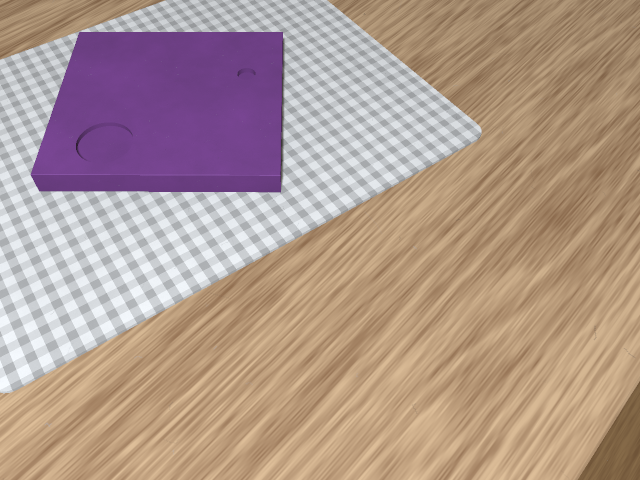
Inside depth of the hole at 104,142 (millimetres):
4
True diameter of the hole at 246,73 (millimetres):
17
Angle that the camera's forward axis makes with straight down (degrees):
36
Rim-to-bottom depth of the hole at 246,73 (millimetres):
5
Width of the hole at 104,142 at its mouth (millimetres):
48
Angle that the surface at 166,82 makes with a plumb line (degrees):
90
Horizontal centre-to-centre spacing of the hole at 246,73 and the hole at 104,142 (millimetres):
147
